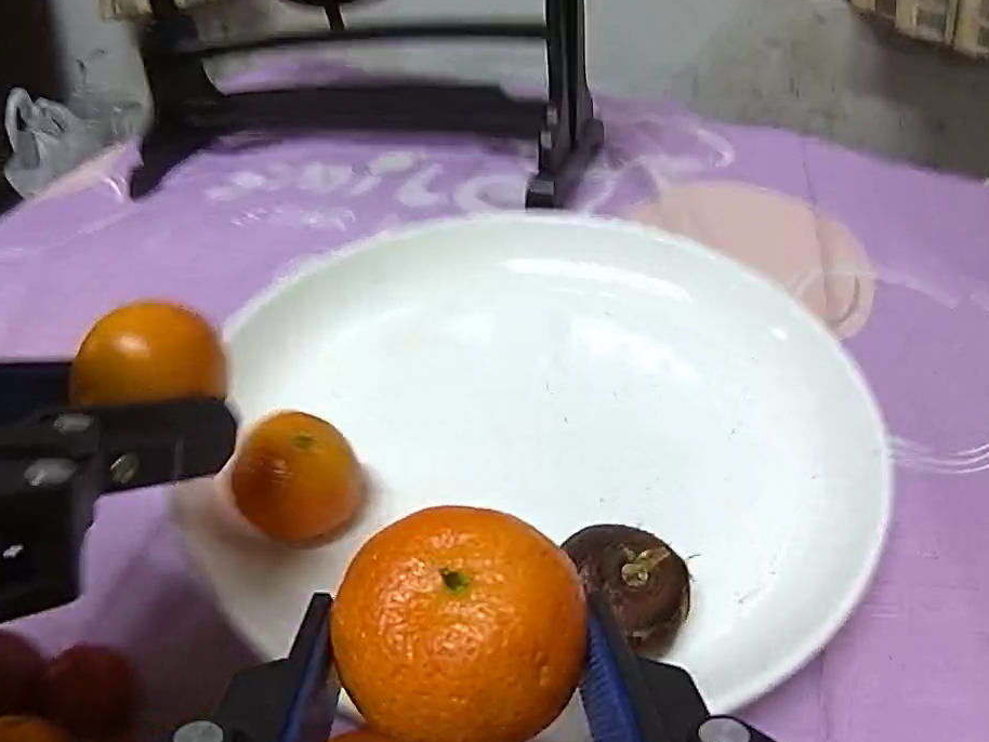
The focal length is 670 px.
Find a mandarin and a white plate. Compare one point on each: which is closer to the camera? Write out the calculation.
Mandarin: pixel (460, 632), depth ≈ 9.7 cm
White plate: pixel (690, 408), depth ≈ 25.4 cm
Comparison: 9.7 < 25.4
Answer: mandarin
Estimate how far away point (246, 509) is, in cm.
20.5
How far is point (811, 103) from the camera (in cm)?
81.7
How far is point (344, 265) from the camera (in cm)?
30.0
